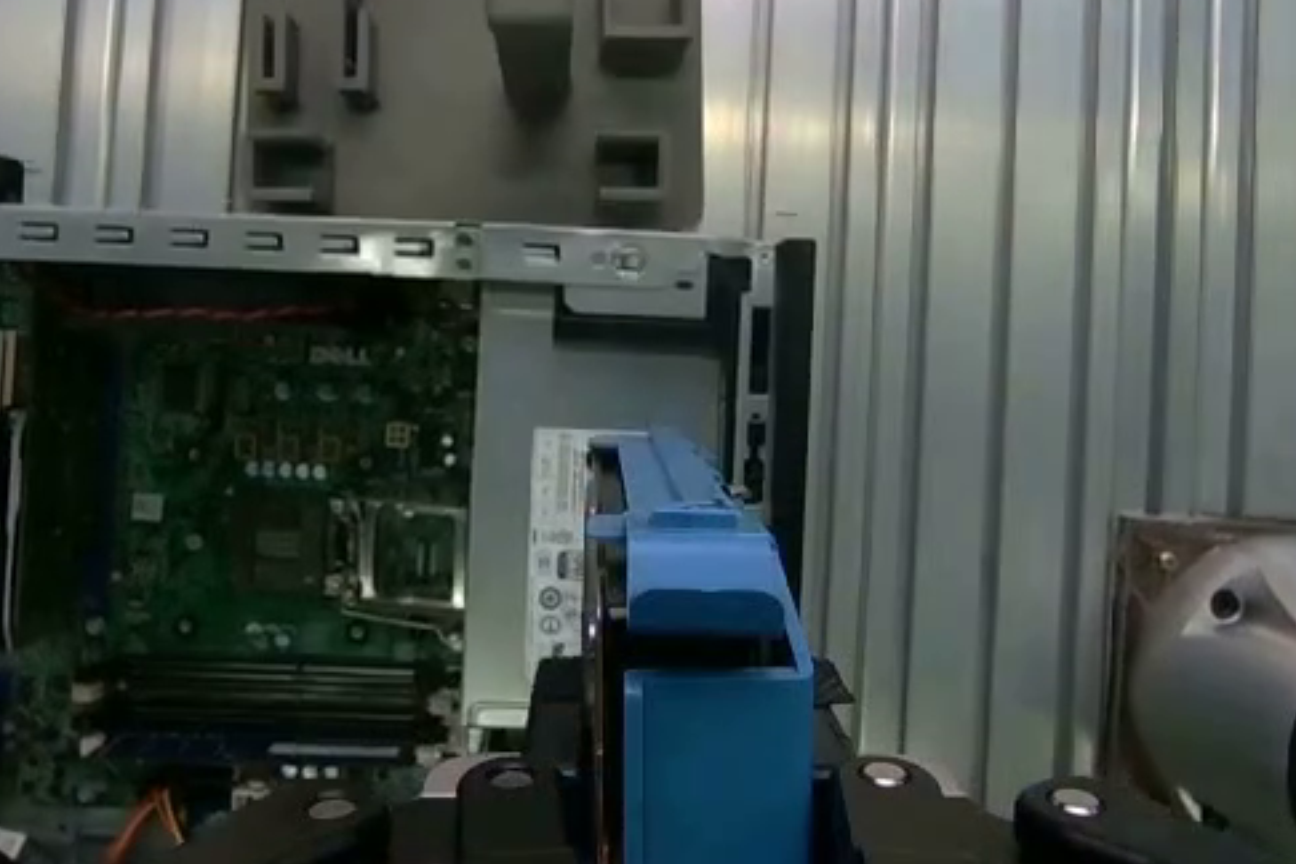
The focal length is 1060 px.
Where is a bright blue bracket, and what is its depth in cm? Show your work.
Location: (713, 740)
Opposite edges: (625, 681), (811, 664)
Apparent span = sqrt((811 - 625)^2 + (681 - 664)^2) = 187 px
True span: about 2.1 cm
Depth = focal length * true span / apparent span = 1060 * 2.1 / 187 = 11.9 cm
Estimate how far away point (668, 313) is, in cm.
32.0
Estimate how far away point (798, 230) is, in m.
0.50
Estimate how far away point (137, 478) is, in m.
0.46
